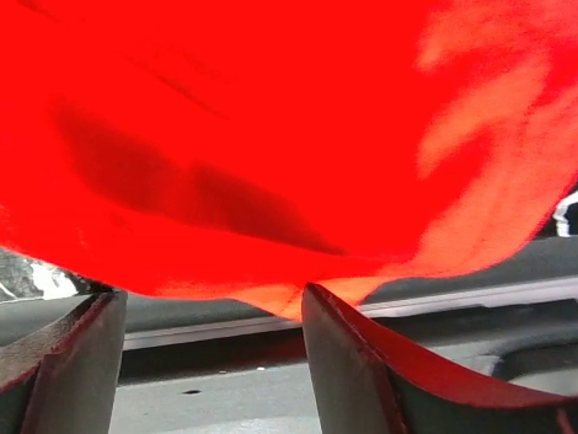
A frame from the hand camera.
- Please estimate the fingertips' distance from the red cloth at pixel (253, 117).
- 0.063 m.
